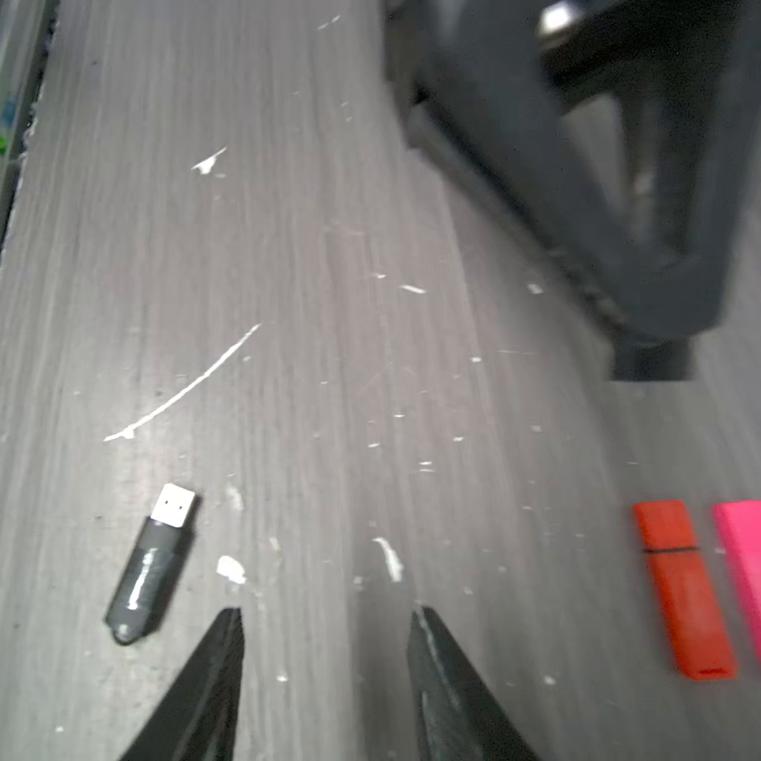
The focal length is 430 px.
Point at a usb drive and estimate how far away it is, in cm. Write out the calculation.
Position in the image: (143, 593)
Edges: (129, 557), (176, 576)
Size in the image = √((176 − 129)² + (576 − 557)²) = 51 px
Physical size ≈ 1.8 cm
Distance from the camera = focal length × physical size ÷ size in the image = 430 × 1.8 ÷ 51 = 15.2 cm
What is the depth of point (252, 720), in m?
0.146
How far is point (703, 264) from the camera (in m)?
0.085
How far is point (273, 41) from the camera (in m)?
0.265
